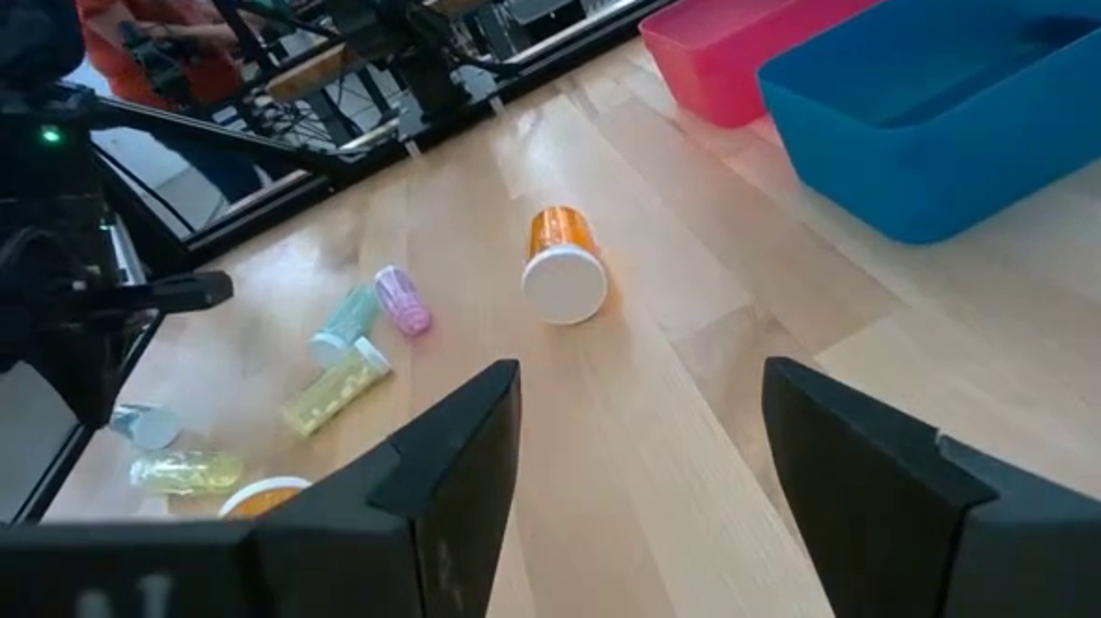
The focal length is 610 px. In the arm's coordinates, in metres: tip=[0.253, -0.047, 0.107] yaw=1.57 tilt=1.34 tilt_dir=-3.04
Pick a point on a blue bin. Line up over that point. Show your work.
Blue bin: at (902, 144)
Going straight down, the gripper lands: below the picture
Gap right in the picture ≈ 0.098 m
Gap up in the picture ≈ 0.156 m
Picture right, in the arm's axes = (cos(yaw), sin(yaw)) = (cos(1.57), sin(1.57)) = (0.001, 1.000)
Picture up, in the arm's axes = (-sin(yaw), cos(yaw)) = (-1.000, 0.001)
Move = gap right · picture right + gap up · picture up = 0.098 · (0.001, 1.000) + 0.156 · (-1.000, 0.001) = (-0.156, 0.098) m
Target = tip + move = (0.253, -0.047) + (-0.156, 0.098) = (0.097, 0.051) m
Distance to move = √((-0.156)² + 0.098²) = 0.184 m
Lined up before the move (within 0.02 m)? 0.184 ≥ 0.02, so no
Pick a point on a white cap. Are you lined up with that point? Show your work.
White cap: at (566, 288)
Going straight down, the gripper lands: below the picture
Gap right in the picture ≈ -0.068 m
Gap up in the picture ≈ 0.184 m
Picture right, in the arm's axes = (cos(yaw), sin(yaw)) = (cos(1.57), sin(1.57)) = (0.001, 1.000)
Picture up, in the arm's axes = (-sin(yaw), cos(yaw)) = (-1.000, 0.001)
Move = gap right · picture right + gap up · picture up = -0.068 · (0.001, 1.000) + 0.184 · (-1.000, 0.001) = (-0.184, -0.068) m
Target = tip + move = (0.253, -0.047) + (-0.184, -0.068) = (0.069, -0.115) m
Distance to move = √((-0.184)² + (-0.068)²) = 0.196 m
Lined up (within 0.02 m)? 0.196 ≥ 0.02, so no
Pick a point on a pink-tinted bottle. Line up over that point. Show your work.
Pink-tinted bottle: at (407, 312)
Going straight down, the gripper lands: below the picture
Gap right in the picture ≈ -0.186 m
Gap up in the picture ≈ 0.231 m
Picture right, in the arm's axes = (cos(yaw), sin(yaw)) = (cos(1.57), sin(1.57)) = (0.001, 1.000)
Picture up, in the arm's axes = (-sin(yaw), cos(yaw)) = (-1.000, 0.001)
Move = gap right · picture right + gap up · picture up = -0.186 · (0.001, 1.000) + 0.231 · (-1.000, 0.001) = (-0.231, -0.186) m
Target = tip + move = (0.253, -0.047) + (-0.231, -0.186) = (0.022, -0.233) m
Distance to move = √((-0.231)² + (-0.186)²) = 0.297 m
Lined up before the move (within 0.02 m)? 0.297 ≥ 0.02, so no
